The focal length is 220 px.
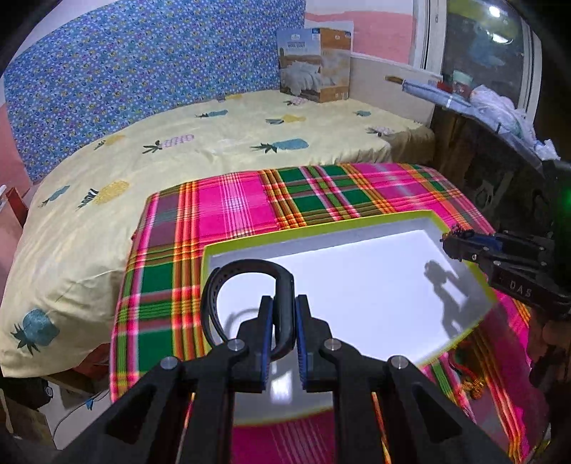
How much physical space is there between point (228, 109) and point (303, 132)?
1.761 feet

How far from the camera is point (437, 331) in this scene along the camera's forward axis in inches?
6.41

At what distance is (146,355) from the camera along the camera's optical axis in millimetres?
145

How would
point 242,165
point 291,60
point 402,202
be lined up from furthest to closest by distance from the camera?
1. point 291,60
2. point 242,165
3. point 402,202

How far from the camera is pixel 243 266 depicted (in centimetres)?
13.5

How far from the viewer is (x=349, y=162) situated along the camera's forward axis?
1.892 ft

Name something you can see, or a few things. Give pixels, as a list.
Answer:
- black band (228, 282)

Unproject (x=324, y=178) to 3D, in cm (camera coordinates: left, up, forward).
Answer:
(-6.6, 10.3, 32.8)

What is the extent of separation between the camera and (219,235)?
243 millimetres

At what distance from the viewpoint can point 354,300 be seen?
0.190m

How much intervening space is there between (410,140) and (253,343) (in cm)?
101.9

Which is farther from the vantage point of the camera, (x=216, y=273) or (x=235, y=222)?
(x=235, y=222)

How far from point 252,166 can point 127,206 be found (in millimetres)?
310

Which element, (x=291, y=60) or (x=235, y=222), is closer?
(x=235, y=222)

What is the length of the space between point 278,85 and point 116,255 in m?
1.516

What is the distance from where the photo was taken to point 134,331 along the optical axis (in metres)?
0.157

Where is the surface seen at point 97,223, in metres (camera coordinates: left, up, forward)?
(0.407, 0.048, 0.355)

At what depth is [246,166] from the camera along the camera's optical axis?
0.494 m
